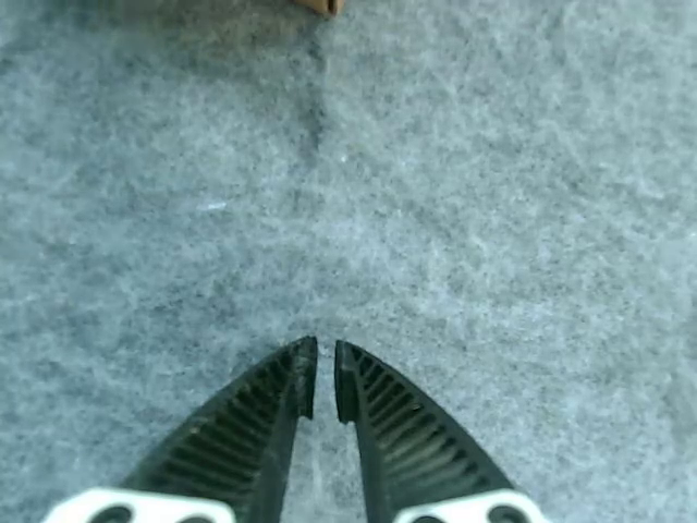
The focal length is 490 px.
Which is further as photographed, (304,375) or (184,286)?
(184,286)

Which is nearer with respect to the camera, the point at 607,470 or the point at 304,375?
the point at 304,375

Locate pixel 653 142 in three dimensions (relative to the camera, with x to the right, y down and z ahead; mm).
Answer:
(89, -36, 149)

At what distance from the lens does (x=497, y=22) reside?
149mm

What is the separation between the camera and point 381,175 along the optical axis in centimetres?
14.0

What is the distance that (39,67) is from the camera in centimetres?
13.5

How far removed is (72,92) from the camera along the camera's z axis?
13.5 centimetres

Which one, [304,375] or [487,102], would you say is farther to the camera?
[487,102]

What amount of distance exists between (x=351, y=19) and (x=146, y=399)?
12.0 centimetres

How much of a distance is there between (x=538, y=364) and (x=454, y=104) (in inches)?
3.10

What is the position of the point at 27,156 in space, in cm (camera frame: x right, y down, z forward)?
(-8.9, -2.8, 13.2)

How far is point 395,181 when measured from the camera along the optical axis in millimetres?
140

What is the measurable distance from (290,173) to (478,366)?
7.5 centimetres

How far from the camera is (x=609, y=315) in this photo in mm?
142

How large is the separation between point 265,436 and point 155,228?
69 millimetres

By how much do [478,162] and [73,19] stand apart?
122 millimetres

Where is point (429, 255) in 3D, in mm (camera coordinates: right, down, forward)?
(19, -2, 138)

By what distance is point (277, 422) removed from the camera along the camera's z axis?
9.5cm

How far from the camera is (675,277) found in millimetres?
144

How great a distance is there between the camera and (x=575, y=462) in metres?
0.137
